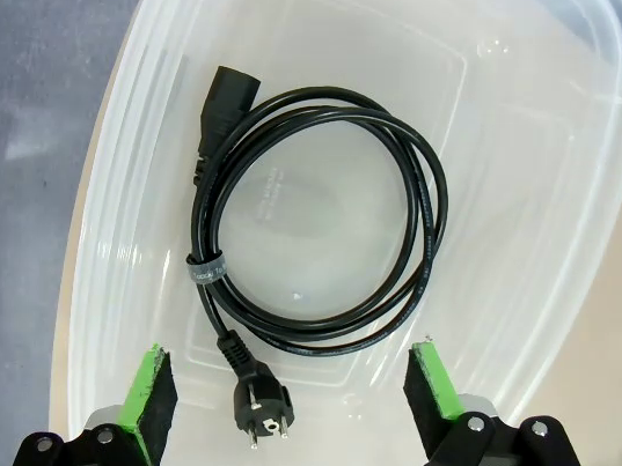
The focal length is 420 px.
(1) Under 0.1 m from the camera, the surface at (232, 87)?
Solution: no
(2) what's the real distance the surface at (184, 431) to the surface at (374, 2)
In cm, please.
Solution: Around 32.7 cm.
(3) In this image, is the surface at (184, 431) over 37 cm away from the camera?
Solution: no
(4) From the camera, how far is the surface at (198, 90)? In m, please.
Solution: Depth: 0.209 m.
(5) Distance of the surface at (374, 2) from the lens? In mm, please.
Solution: It's 218 mm away.
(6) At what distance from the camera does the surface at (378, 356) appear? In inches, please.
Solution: Estimated at 11.9 in.
